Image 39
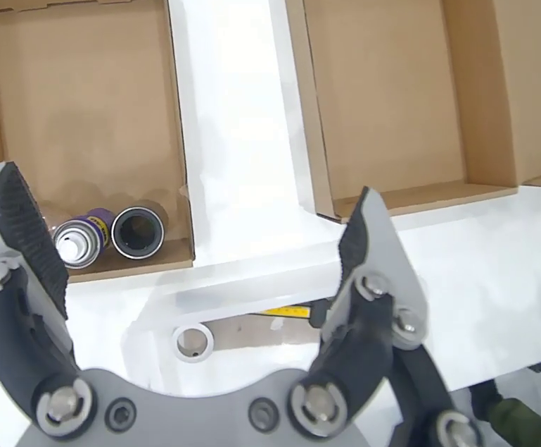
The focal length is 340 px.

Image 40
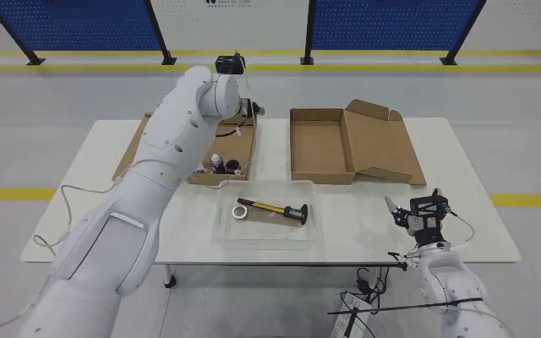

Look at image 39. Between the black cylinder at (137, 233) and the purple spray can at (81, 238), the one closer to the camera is the purple spray can.
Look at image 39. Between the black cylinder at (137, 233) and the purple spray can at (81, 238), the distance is 2.6 in.
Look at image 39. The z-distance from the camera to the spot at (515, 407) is 51.5 in.
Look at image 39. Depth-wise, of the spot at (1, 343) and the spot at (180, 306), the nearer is the spot at (1, 343).
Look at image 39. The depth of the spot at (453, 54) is 17.1 in.
